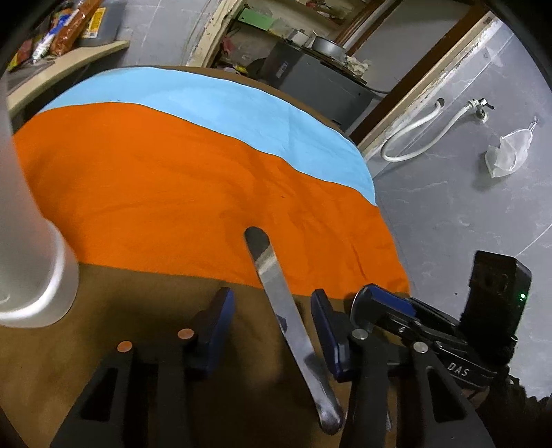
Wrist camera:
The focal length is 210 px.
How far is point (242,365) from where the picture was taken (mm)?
100
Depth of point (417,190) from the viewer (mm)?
657
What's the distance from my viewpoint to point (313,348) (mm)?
124
